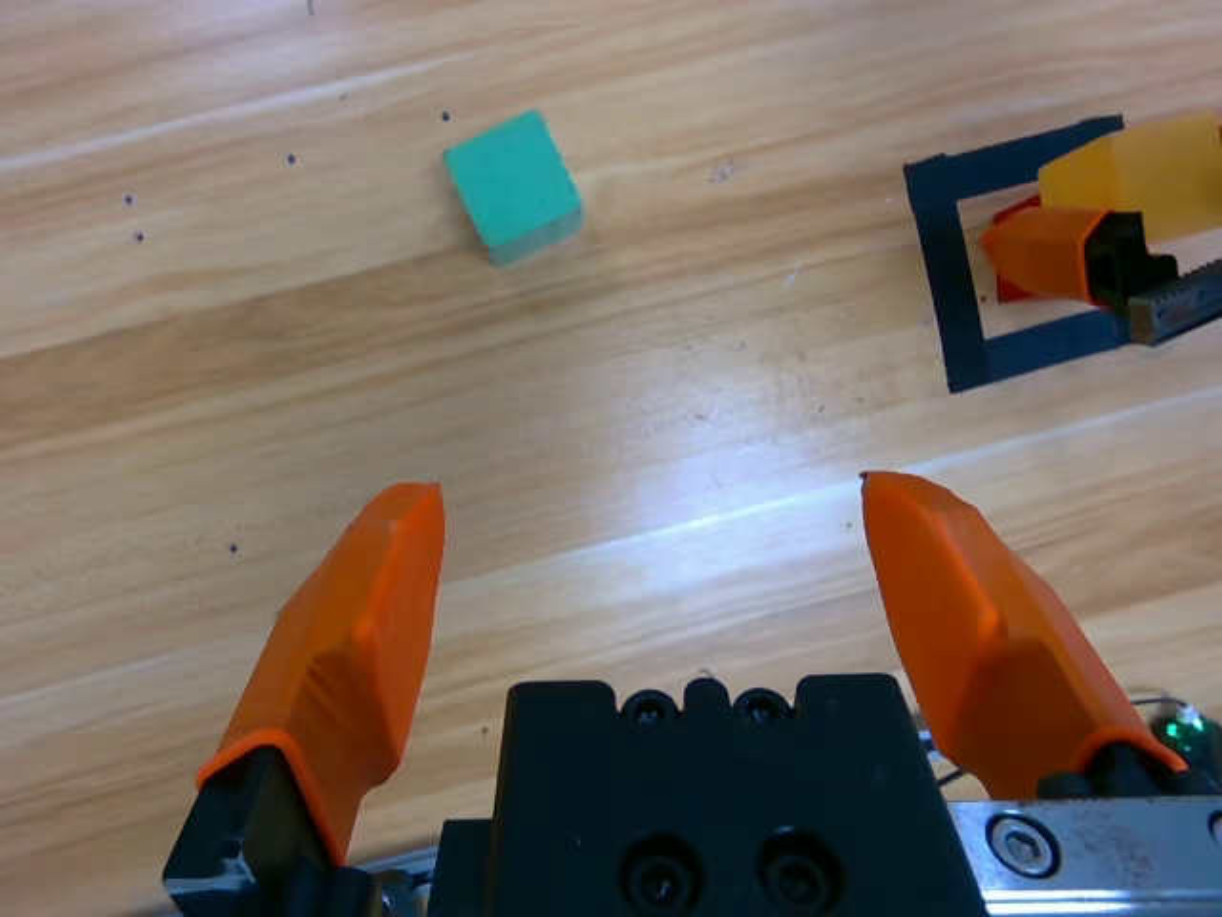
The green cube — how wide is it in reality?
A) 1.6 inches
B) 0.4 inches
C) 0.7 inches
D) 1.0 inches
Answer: A) 1.6 inches
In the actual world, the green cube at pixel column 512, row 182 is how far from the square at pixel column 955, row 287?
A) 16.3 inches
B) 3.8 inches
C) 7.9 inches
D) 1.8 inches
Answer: C) 7.9 inches
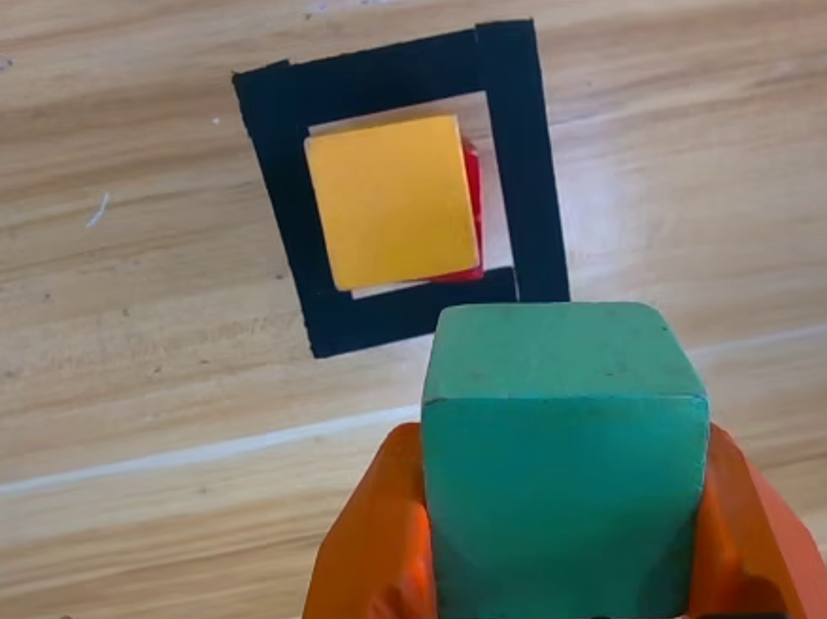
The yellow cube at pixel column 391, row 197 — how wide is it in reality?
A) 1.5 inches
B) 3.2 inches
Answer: A) 1.5 inches
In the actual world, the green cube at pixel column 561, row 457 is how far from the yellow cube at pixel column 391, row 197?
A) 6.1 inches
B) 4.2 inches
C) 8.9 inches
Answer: B) 4.2 inches
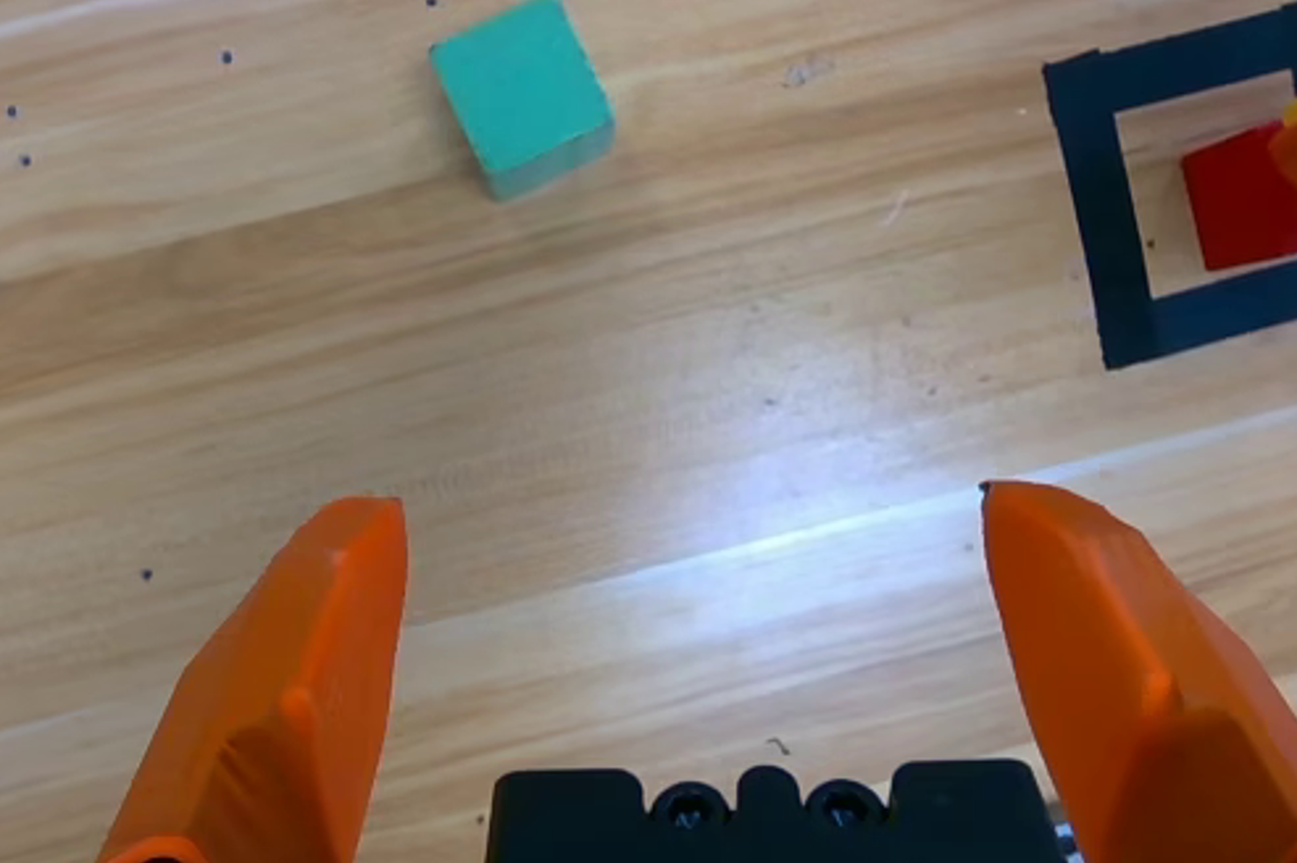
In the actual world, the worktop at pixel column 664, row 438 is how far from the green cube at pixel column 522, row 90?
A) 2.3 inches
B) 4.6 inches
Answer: B) 4.6 inches
